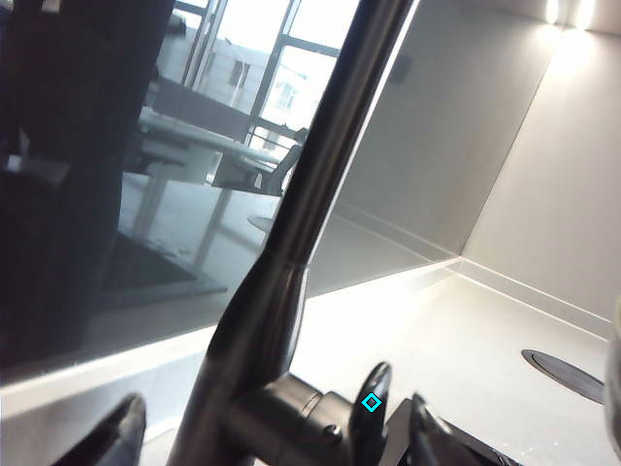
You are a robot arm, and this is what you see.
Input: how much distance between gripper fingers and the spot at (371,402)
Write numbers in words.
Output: four centimetres
